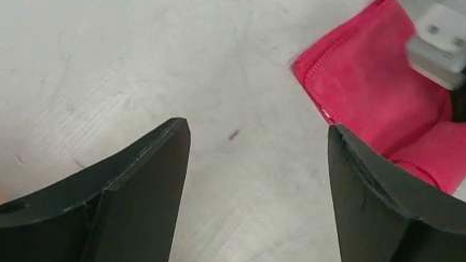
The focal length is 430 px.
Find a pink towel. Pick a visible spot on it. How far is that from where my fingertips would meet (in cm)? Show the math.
Where the fingertips would meet: pixel (256, 131), depth ≈ 14.9 cm
Pink towel: pixel (355, 72), depth ≈ 42.2 cm
Forward = object depth - fingertip depth = 42.2 - 14.9 = 27.3 cm
Right of the fingertips ≈ 8.9 cm
Down from the fingertips ≈ -2.7 cm
Distance = √(forward² + right² + down²) = √(27.3² + 8.9² + (-2.7)²) = 28.8 cm
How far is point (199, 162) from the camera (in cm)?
35.6
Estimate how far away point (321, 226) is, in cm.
38.9
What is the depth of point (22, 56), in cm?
31.7
